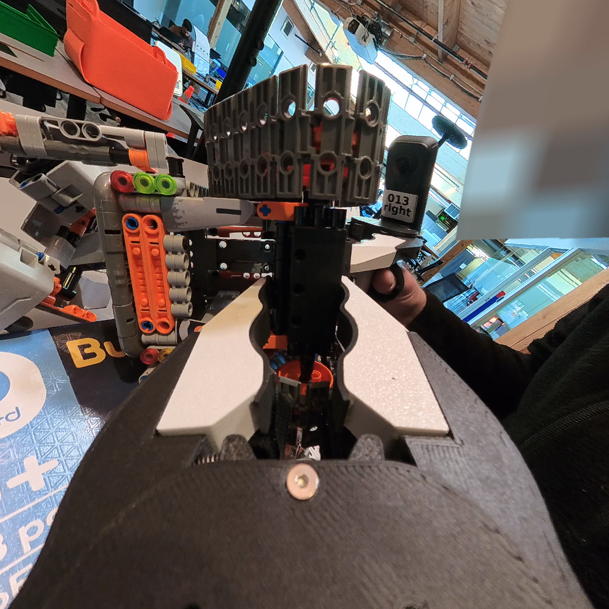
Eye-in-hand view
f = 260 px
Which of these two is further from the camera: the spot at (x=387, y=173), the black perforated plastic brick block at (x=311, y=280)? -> spot at (x=387, y=173)
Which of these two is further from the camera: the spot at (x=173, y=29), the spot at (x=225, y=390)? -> spot at (x=173, y=29)
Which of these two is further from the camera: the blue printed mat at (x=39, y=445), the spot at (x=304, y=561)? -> blue printed mat at (x=39, y=445)
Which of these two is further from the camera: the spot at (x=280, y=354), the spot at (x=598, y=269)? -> spot at (x=598, y=269)
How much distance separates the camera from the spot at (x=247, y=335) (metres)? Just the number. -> 0.091
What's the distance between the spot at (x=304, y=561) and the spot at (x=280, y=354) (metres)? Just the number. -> 0.093
